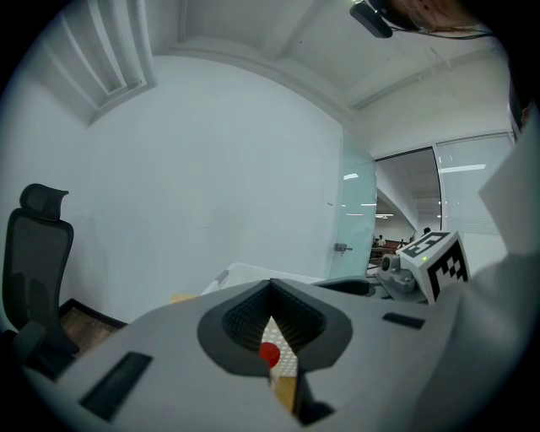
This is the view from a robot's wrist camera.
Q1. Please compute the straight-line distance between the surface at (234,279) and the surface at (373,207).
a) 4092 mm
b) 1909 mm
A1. b

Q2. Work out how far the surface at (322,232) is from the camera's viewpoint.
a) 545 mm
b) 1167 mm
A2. b

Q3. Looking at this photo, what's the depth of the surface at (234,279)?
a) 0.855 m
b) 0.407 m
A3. b

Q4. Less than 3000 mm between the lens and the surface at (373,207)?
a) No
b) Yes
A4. b

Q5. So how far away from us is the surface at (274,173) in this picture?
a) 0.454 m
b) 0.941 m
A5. b

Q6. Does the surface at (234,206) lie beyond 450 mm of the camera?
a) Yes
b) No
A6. a

